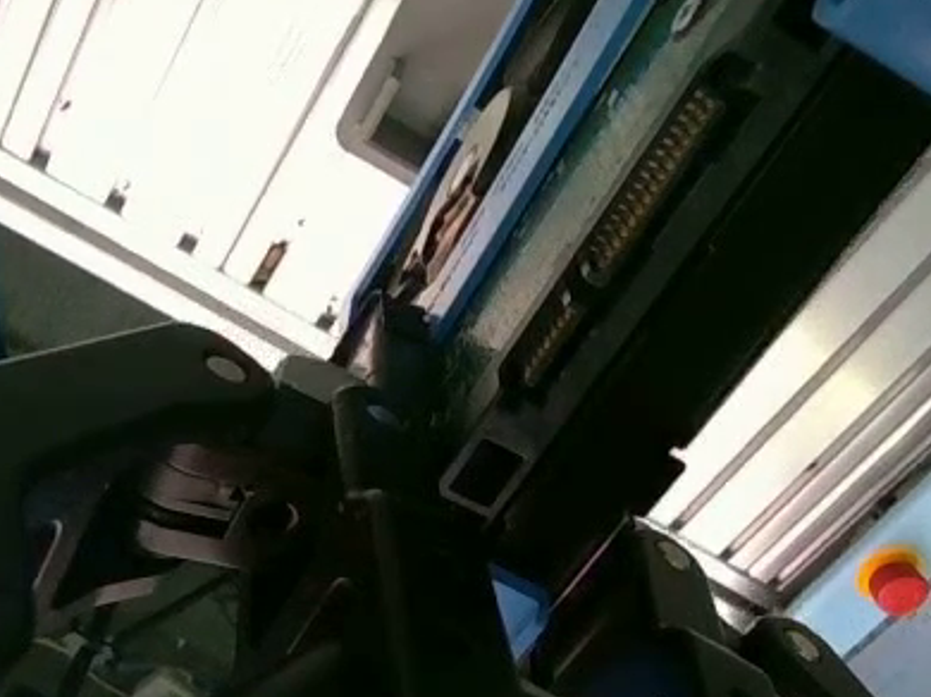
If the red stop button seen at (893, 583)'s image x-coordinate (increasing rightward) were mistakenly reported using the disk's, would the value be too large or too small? too small
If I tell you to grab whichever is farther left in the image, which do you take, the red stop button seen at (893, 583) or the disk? the disk
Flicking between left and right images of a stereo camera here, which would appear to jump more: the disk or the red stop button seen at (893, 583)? the disk
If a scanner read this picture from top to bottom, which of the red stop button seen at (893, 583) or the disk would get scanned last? the red stop button
